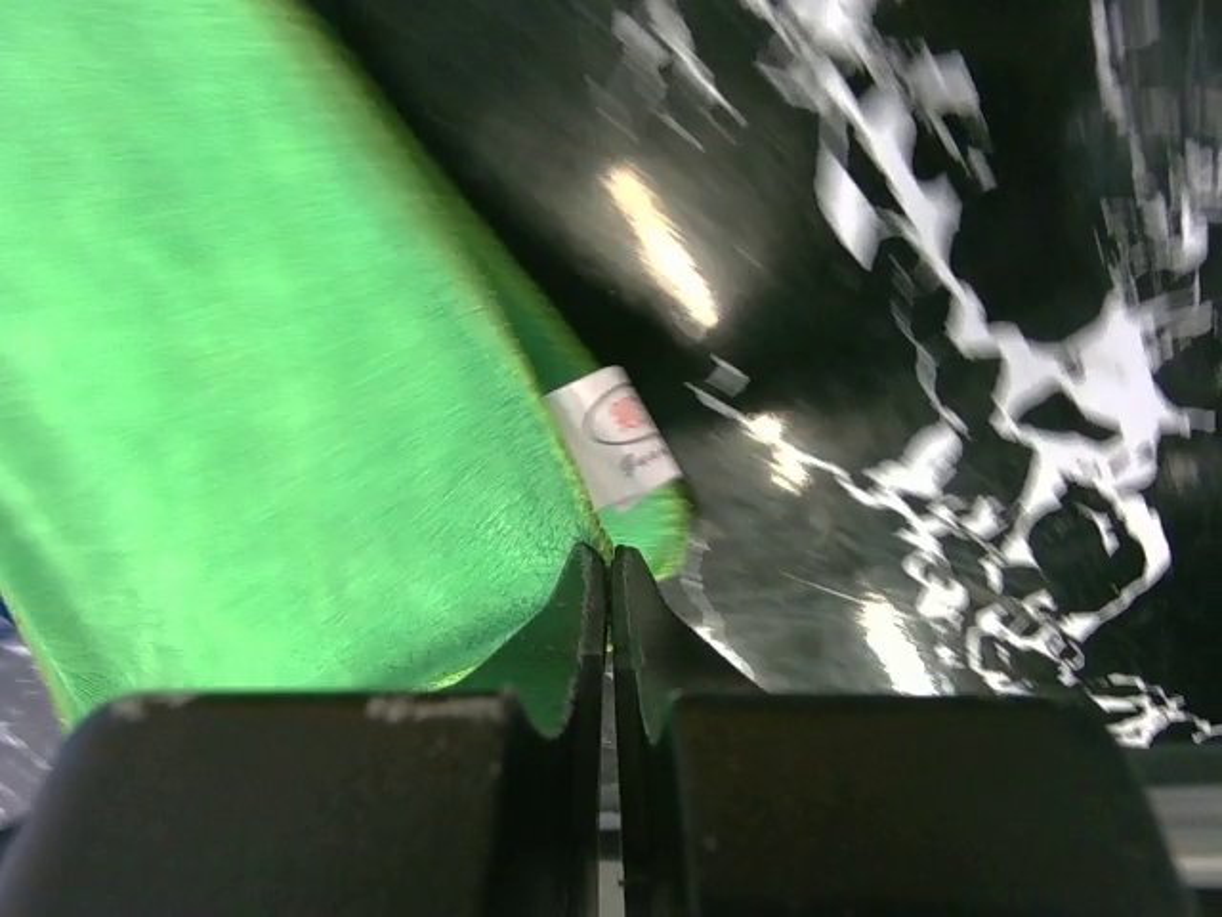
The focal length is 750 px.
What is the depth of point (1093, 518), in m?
0.14
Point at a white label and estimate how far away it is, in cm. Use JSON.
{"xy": [621, 457], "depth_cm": 16.6}
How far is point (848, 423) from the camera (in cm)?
15.0
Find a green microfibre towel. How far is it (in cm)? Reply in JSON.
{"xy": [287, 472], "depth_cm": 22.2}
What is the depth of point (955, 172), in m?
0.12
